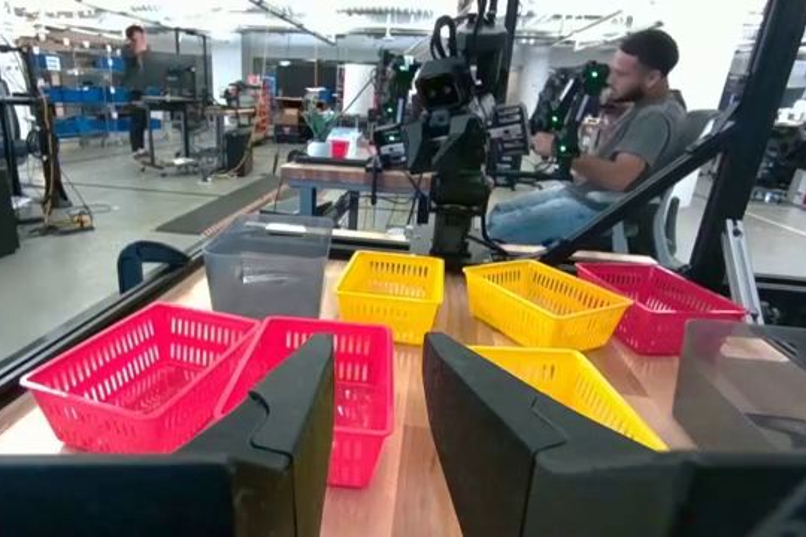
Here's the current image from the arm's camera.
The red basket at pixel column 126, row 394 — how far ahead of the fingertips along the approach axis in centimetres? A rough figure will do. 26
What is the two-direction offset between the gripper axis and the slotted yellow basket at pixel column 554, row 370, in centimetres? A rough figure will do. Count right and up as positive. (17, -16)
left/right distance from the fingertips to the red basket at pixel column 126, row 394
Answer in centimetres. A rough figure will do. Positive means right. -20
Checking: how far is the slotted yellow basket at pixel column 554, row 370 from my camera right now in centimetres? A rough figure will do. 41
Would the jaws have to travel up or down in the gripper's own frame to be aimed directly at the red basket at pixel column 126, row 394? down
